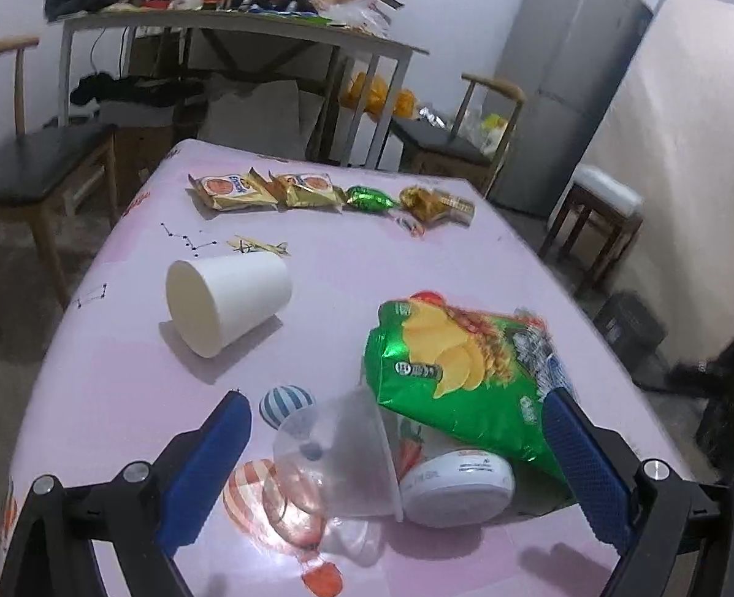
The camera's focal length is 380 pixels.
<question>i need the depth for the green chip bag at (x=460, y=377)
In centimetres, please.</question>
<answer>21 centimetres.</answer>
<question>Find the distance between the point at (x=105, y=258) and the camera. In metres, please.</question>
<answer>0.32 metres.</answer>
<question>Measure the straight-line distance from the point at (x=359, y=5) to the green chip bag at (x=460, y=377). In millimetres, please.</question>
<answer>1520 millimetres.</answer>
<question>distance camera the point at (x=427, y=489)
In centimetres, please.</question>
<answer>17 centimetres.</answer>
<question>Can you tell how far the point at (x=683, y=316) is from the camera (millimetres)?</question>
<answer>1220 millimetres.</answer>
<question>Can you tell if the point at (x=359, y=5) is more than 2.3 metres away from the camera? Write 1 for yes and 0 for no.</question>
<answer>0</answer>
